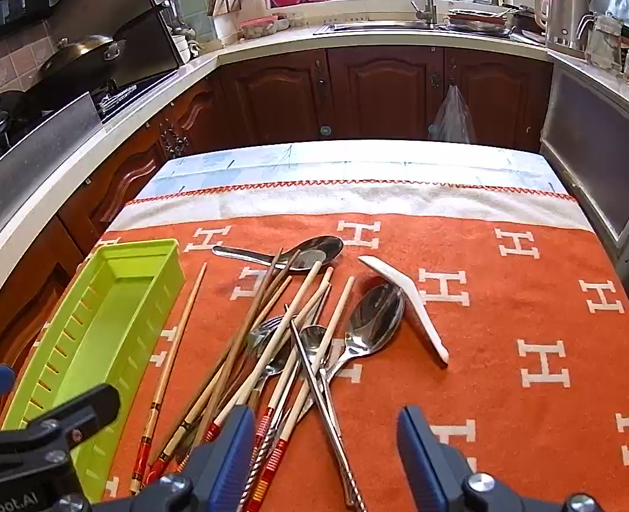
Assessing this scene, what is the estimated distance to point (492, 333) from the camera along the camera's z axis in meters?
0.266

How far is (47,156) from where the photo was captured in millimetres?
476

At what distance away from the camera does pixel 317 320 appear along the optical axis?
0.298m

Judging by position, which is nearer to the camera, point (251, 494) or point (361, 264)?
point (251, 494)

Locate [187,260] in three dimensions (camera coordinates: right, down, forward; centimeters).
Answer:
(-14.4, 0.1, 39.0)

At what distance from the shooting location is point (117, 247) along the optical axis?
0.364 metres

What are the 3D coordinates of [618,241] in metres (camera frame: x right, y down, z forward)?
(0.691, -0.073, 0.605)

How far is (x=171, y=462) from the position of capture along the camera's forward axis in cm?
21.9

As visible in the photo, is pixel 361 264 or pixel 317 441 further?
pixel 361 264

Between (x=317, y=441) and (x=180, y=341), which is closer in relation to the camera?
(x=317, y=441)

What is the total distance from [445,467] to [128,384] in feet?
0.888

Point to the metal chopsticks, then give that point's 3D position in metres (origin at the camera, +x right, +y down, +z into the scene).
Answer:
(338, 444), at (0.015, 0.121, 0.208)

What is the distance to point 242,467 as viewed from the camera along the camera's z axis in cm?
8.5

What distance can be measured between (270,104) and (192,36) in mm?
442

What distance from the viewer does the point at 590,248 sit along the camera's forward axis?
327 millimetres

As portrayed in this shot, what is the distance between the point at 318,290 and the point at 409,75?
0.986 metres

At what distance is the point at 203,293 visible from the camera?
0.346 m

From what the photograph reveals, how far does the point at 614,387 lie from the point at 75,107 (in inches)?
34.37
